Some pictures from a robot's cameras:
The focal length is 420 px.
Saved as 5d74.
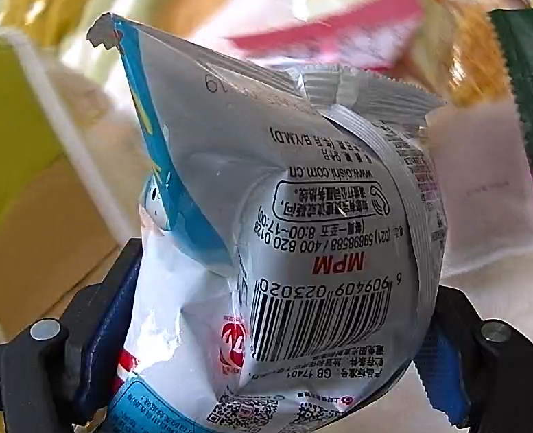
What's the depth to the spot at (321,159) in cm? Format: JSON {"result_cm": 7.0}
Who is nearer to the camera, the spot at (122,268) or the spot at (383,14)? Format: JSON {"result": "spot at (122,268)"}
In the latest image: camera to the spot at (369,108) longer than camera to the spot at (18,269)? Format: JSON {"result": false}
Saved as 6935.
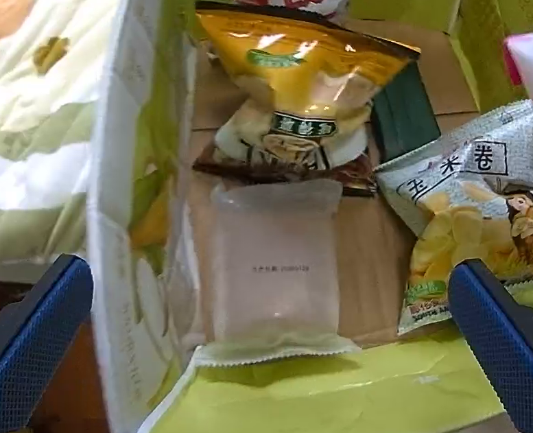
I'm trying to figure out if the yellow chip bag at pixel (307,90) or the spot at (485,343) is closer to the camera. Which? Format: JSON {"result": "spot at (485,343)"}
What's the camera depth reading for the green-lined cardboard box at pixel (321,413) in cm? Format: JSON {"result_cm": 15.9}
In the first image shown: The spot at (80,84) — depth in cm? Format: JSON {"result_cm": 24.9}
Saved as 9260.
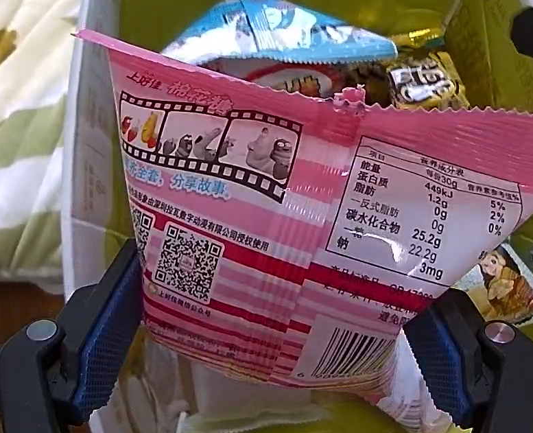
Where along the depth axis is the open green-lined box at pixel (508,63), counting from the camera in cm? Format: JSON {"result_cm": 22.8}
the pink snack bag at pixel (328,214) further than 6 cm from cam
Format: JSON {"result": true}
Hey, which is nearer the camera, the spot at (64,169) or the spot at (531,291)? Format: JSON {"result": "spot at (64,169)"}
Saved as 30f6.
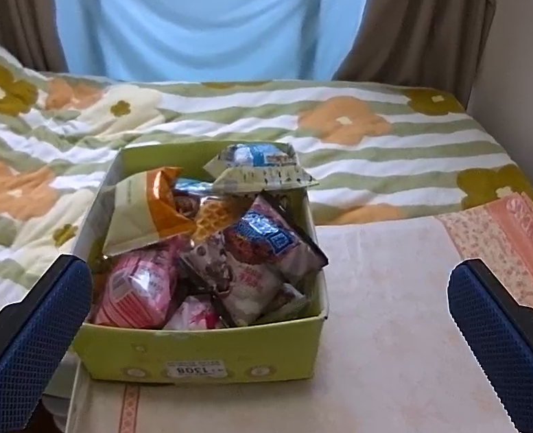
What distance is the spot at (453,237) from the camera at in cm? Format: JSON {"result_cm": 63.4}
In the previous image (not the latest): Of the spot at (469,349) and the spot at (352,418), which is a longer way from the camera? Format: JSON {"result": "spot at (352,418)"}
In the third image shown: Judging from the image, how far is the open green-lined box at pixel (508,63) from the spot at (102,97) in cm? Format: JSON {"result_cm": 24.2}
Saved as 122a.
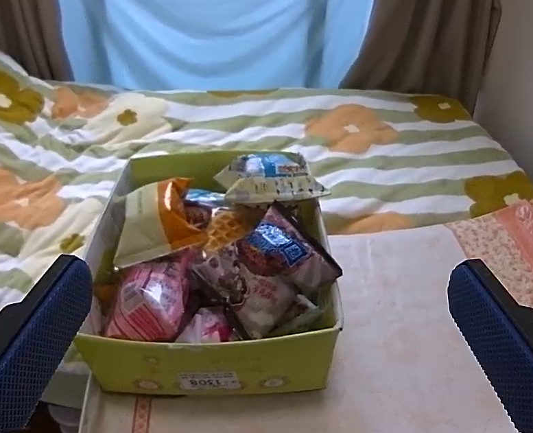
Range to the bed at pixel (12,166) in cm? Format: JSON {"result_cm": 98.9}
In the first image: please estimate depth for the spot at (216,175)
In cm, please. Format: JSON {"result_cm": 6.4}
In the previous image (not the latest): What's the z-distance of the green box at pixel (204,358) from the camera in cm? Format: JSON {"result_cm": 38.1}
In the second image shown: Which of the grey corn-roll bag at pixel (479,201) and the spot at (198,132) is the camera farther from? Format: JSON {"result": "spot at (198,132)"}
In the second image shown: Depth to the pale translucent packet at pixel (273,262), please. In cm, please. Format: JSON {"result_cm": 22.4}
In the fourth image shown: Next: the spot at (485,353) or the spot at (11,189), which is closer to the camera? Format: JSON {"result": "spot at (485,353)"}
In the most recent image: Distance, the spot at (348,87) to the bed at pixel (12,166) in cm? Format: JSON {"result_cm": 124.3}
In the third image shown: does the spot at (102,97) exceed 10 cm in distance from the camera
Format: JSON {"result": true}
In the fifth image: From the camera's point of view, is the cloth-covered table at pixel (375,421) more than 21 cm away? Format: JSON {"result": true}
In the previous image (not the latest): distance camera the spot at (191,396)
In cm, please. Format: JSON {"result_cm": 42.5}
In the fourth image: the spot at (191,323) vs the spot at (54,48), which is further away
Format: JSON {"result": "spot at (54,48)"}
